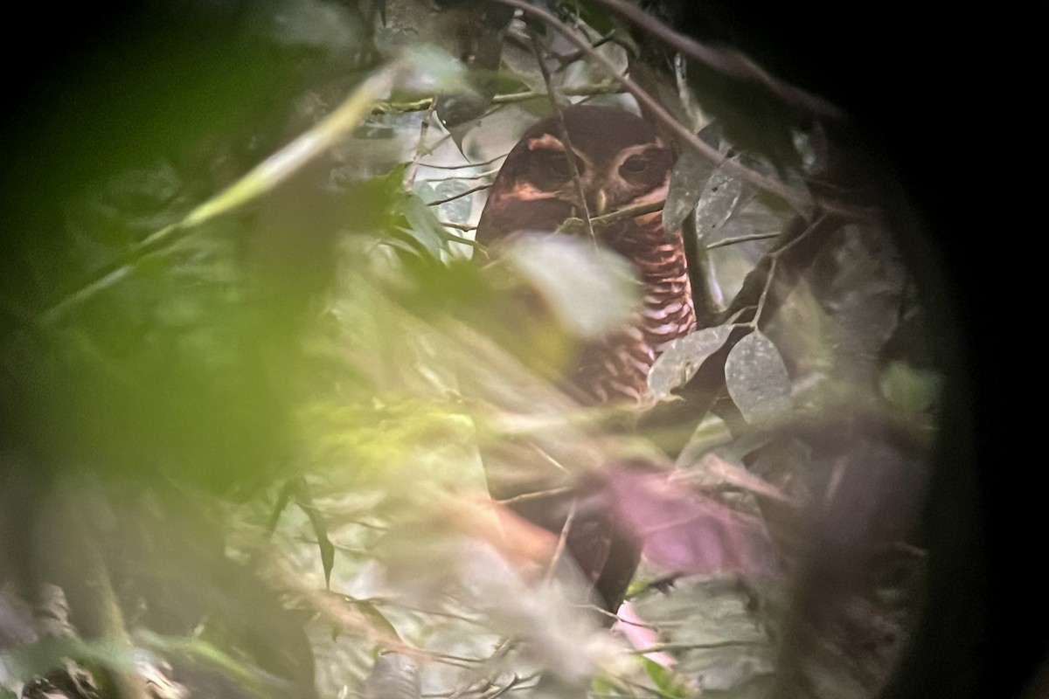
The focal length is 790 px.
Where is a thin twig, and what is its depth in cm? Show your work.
Pixel: (499, 98)
Edges: (371, 110), (621, 87)
Size in pixels = √((621 - 371)² + (110 - 87)²) = 251 px
True size ≈ 18.9 cm
Depth = focal length · true size / size in pixels = 790 · 18.9 / 251 = 59.5 cm
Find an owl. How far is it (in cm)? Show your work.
Pixel: (628, 349)
Edges: (593, 106), (610, 609)
Size in pixels = √((610 - 593)² + (609 - 106)²) = 503 px
True size ≈ 38.1 cm
Depth = focal length · true size / size in pixels = 790 · 38.1 / 503 = 59.8 cm
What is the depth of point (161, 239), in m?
0.614
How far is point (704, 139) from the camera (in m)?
0.595
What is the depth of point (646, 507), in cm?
60.5
